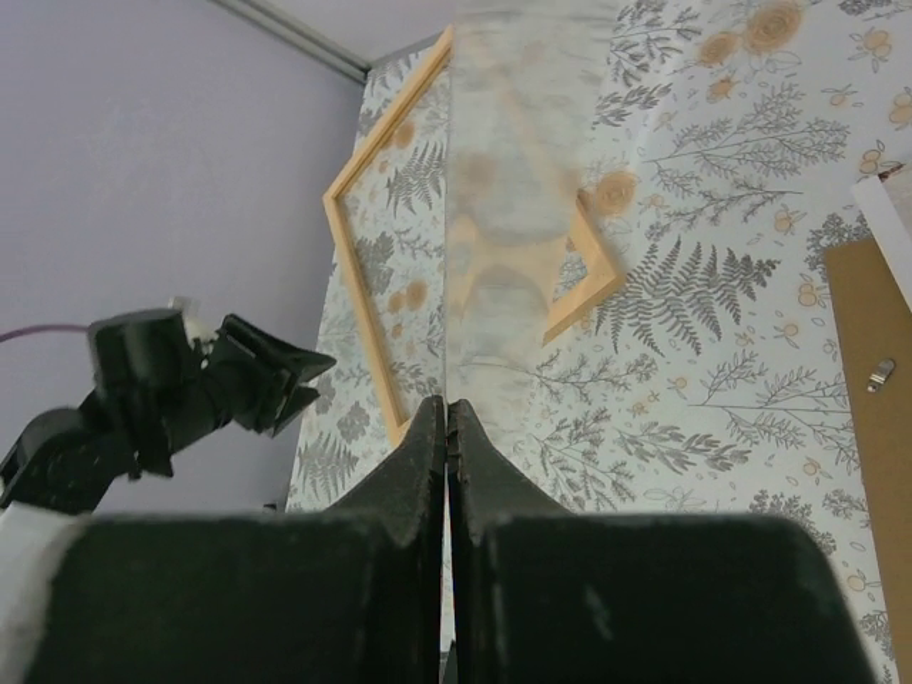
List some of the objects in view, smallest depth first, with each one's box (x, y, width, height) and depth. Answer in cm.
1. brown clipboard: [825, 239, 87, 442]; 36.0 cm
2. wooden frame: [323, 27, 301, 419]; 49.1 cm

